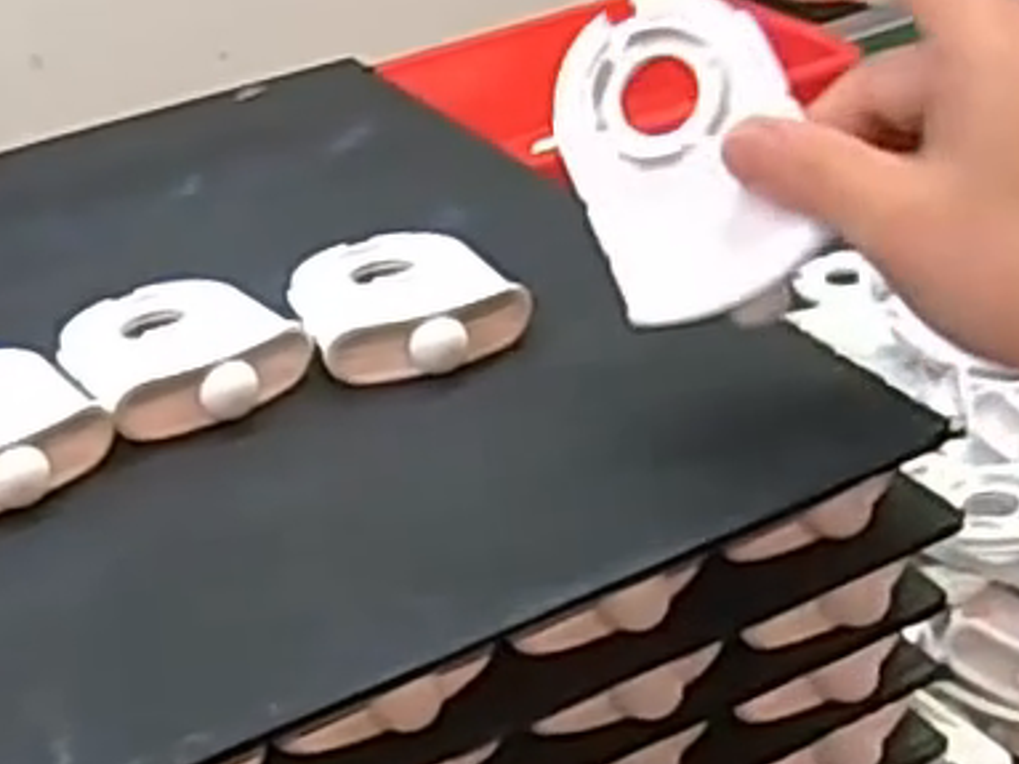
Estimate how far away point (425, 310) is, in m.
0.462
